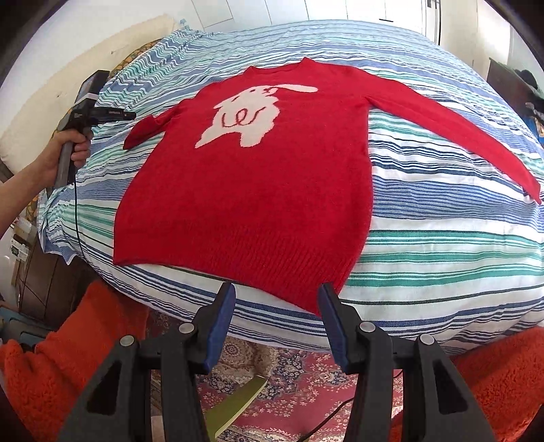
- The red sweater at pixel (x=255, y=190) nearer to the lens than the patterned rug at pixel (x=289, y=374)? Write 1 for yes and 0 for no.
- 1
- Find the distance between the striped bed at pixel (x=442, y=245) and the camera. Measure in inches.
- 5.2 in
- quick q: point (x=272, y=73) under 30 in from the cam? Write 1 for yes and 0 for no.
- 1
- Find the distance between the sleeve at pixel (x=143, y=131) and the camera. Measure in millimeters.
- 351 mm
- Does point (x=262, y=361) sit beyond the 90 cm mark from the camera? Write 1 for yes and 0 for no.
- 0
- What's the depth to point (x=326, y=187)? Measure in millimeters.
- 182 mm
